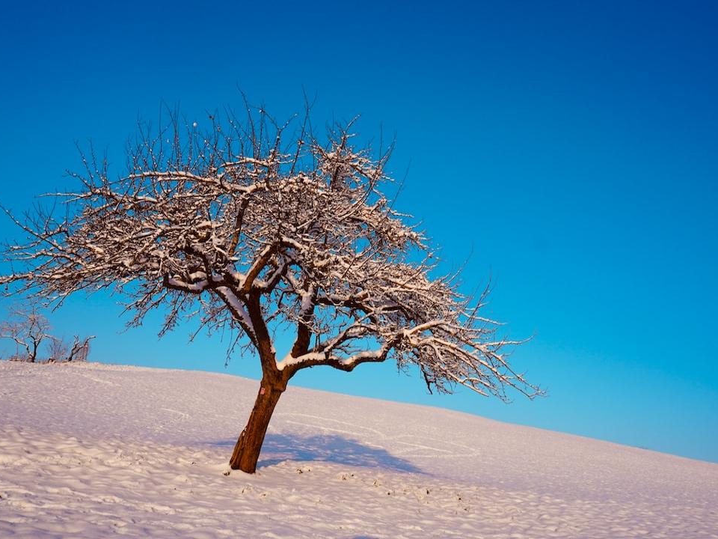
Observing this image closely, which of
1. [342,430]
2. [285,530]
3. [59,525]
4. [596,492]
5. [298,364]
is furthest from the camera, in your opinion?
[342,430]

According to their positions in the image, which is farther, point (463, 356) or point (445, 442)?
point (445, 442)

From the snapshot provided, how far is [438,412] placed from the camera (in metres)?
50.5

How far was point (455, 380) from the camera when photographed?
11895 mm

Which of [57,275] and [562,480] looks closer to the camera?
[57,275]

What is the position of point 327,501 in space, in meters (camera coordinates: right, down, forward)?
(-0.71, 5.33, 11.35)

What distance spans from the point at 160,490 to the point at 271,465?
18.7 ft

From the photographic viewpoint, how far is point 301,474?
1460 centimetres

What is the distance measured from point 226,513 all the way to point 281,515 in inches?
43.6

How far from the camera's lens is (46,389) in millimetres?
29492

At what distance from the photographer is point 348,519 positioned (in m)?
9.91

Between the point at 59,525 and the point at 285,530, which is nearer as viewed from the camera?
the point at 59,525

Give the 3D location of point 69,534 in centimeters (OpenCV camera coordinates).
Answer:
(-385, 352, 665)

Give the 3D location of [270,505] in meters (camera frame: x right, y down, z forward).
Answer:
(-1.82, 4.86, 10.20)

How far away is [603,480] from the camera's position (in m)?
24.8

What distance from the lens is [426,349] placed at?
1205 centimetres

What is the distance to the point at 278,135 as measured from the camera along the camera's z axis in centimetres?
1115

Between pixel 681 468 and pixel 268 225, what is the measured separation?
40.0 meters

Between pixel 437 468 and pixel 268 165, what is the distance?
1738 centimetres

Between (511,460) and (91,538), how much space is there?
26870 mm

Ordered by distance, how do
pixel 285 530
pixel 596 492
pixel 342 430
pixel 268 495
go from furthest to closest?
pixel 342 430
pixel 596 492
pixel 268 495
pixel 285 530

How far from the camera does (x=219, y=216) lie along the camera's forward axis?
12710 millimetres

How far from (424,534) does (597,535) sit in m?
4.84
